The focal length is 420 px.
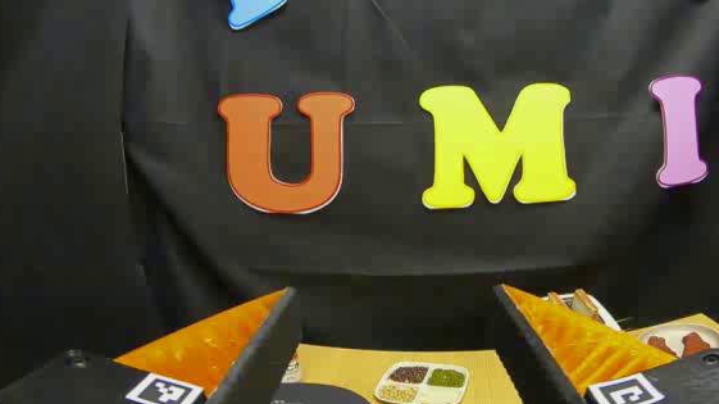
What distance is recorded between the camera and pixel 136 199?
909 millimetres

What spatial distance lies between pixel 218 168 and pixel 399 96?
0.446 m

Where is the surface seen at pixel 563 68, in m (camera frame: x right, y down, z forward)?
(0.431, -0.306, 0.742)

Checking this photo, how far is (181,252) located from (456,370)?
2.231 feet

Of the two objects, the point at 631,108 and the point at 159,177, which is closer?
the point at 631,108

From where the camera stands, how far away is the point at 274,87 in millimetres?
859

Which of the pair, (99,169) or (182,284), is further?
(182,284)

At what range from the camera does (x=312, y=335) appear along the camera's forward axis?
88.8 cm

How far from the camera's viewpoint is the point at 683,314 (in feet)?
2.396

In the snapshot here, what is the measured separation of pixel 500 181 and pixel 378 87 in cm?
34.0

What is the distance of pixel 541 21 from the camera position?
0.720m

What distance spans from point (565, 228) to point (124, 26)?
1168 millimetres

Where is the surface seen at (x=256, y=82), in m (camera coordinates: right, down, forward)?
(-0.237, -0.293, 0.863)

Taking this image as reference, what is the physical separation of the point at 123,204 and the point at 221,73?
1.433ft

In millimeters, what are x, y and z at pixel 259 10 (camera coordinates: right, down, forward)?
(-248, -488, 836)

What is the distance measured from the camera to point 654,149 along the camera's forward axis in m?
0.726

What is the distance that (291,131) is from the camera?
86.4 centimetres

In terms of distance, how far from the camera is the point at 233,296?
0.926 metres

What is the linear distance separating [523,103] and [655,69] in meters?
0.343

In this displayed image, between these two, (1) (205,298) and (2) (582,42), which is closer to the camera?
(2) (582,42)

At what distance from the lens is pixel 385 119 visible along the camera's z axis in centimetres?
82.9
